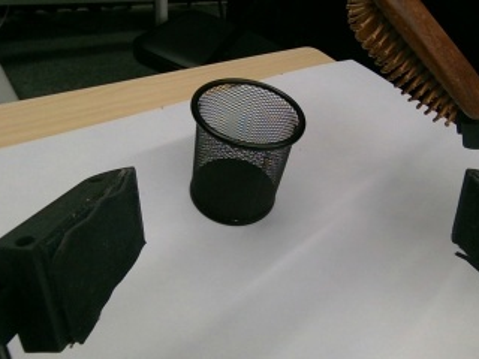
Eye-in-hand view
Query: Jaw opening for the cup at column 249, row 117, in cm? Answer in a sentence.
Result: The cup at column 249, row 117 is approximately 7.5 centimetres in width.
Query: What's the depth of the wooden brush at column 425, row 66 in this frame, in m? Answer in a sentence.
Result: The distance between the lens and the wooden brush at column 425, row 66 is 0.223 metres.
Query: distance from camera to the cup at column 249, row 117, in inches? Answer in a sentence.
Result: The cup at column 249, row 117 is at a depth of 11.9 inches.
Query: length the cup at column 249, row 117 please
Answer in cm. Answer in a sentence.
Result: The real-world length of the cup at column 249, row 117 comes to approximately 12.7 centimetres.
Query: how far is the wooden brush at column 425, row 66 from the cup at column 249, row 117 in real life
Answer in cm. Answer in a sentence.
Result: In the real scene, the cup at column 249, row 117 and the wooden brush at column 425, row 66 are separated by 15.2 centimetres, point to point.
